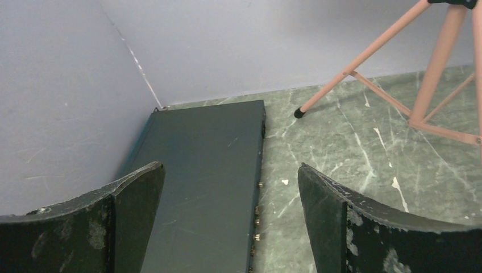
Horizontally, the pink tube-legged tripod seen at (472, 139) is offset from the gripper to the right.
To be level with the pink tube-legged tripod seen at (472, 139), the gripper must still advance 10 cm.
